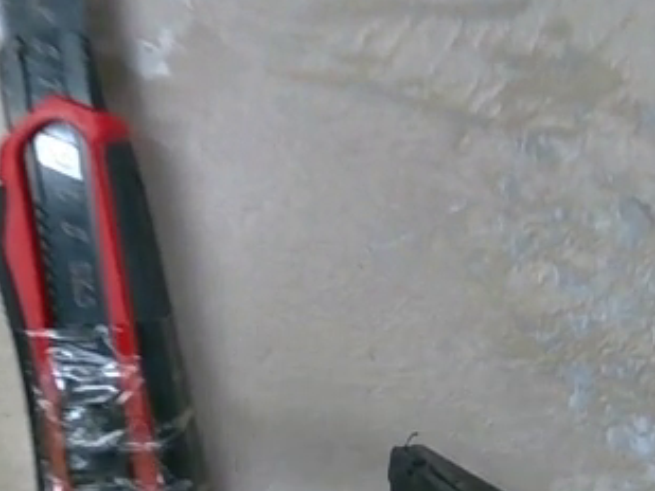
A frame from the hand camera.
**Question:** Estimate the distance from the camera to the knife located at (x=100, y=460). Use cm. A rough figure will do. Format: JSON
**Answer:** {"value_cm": 17}

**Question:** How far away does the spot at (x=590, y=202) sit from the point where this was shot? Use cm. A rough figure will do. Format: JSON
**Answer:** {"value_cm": 18}

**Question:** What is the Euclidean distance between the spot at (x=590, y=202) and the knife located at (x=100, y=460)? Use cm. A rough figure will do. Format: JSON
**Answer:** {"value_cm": 10}

